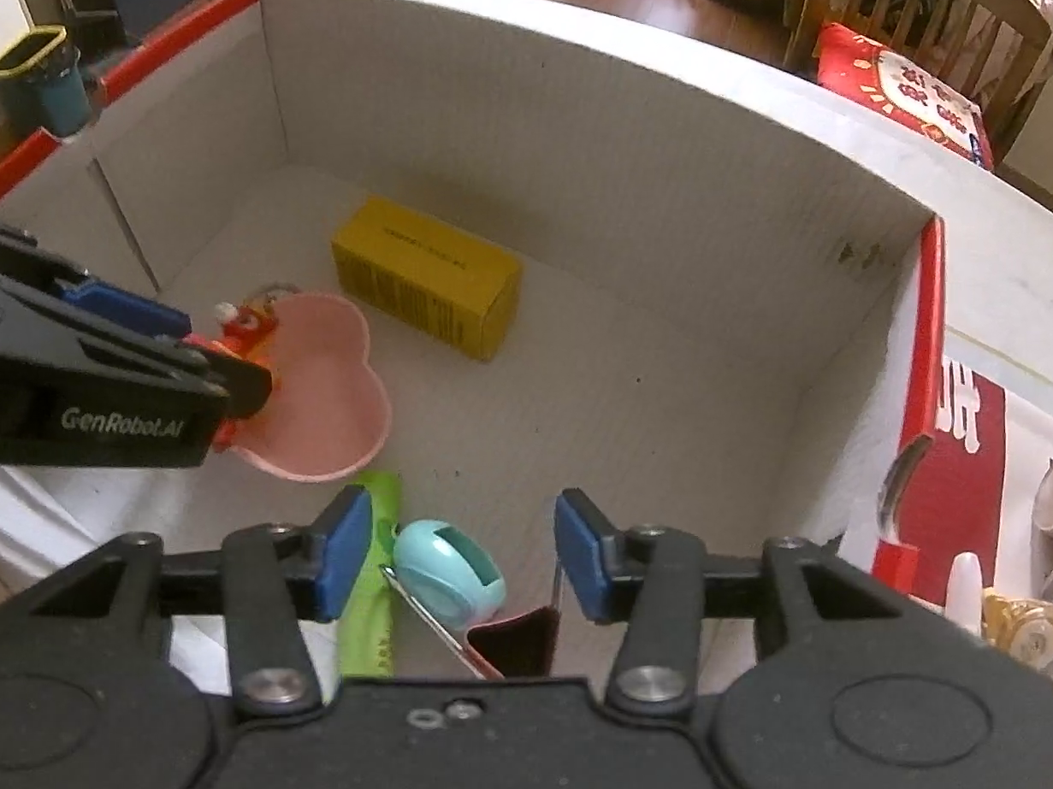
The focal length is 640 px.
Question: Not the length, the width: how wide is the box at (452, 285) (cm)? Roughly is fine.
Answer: 4 cm

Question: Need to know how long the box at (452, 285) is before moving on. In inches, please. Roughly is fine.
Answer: 3 in

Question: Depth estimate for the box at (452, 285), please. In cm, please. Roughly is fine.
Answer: 23 cm

